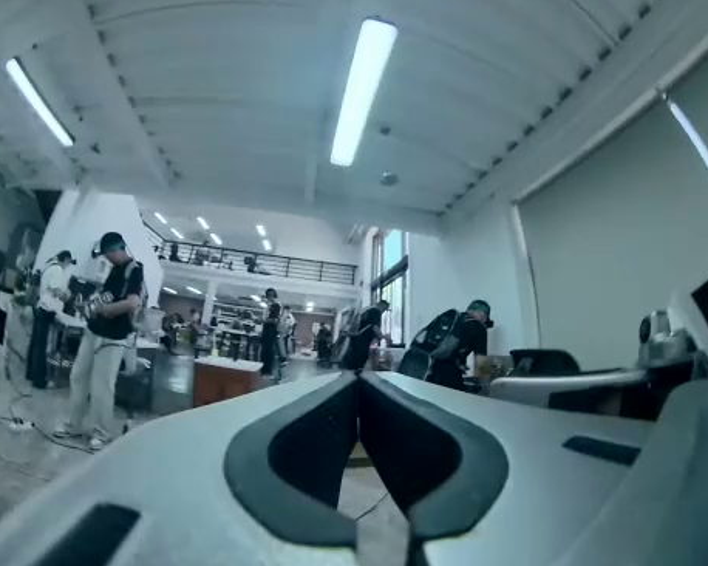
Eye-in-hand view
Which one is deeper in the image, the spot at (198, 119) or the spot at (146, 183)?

the spot at (146, 183)

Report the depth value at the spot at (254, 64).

1.17 m

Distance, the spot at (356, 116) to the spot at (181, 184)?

2.49 m

